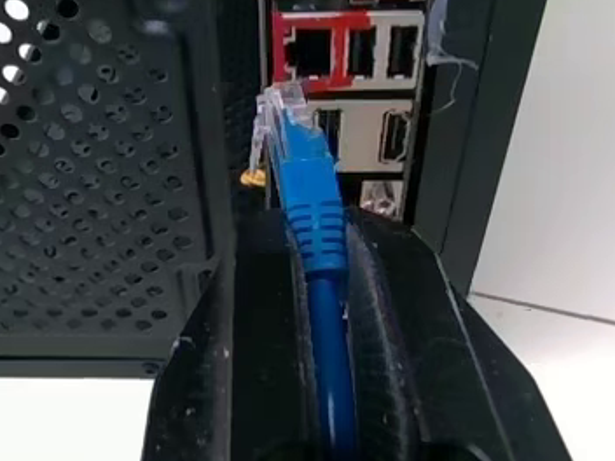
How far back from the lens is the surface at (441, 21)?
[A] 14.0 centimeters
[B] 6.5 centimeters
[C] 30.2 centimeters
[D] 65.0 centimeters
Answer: [A]
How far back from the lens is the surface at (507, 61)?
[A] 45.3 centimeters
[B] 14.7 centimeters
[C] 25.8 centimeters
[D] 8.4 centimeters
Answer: [B]
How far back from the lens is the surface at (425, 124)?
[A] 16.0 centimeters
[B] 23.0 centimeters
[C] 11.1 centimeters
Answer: [A]
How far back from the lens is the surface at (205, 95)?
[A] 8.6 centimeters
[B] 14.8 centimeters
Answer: [B]
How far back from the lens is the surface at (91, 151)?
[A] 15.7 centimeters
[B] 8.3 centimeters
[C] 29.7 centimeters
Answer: [A]
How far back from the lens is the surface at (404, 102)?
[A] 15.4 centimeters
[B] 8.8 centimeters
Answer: [A]
